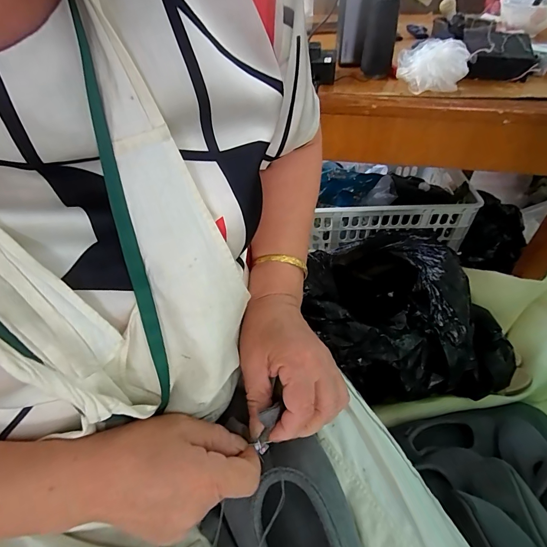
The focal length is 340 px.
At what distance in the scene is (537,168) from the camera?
0.554 metres

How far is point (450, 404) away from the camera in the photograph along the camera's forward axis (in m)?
0.660

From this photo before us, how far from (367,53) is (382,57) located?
26 mm

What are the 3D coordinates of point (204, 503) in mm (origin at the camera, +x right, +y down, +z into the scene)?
(-45, 151, 223)

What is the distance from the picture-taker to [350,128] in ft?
1.869

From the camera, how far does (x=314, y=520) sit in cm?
27.9

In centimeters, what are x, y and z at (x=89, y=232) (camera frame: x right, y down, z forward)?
(-9.3, -2.1, 17.3)

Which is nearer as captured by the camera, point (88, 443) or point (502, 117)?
point (88, 443)

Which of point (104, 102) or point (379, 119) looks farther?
point (379, 119)

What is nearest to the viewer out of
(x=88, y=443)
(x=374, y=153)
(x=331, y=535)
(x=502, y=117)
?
(x=88, y=443)

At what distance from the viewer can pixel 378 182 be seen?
36.72 inches

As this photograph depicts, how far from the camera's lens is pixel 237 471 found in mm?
238

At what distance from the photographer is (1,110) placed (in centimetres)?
12.8

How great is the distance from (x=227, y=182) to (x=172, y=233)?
0.050 m

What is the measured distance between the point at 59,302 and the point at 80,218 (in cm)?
4.2

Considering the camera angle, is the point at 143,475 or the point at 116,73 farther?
the point at 143,475

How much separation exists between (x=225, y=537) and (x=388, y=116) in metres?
0.571

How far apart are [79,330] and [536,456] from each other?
71.8cm

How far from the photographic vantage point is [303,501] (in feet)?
0.941

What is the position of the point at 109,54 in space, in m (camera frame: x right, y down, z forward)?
(-0.067, -0.090, 0.139)

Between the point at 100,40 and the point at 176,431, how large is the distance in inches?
9.11

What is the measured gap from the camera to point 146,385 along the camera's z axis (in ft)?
0.809

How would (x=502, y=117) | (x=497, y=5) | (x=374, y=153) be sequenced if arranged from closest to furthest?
1. (x=502, y=117)
2. (x=374, y=153)
3. (x=497, y=5)
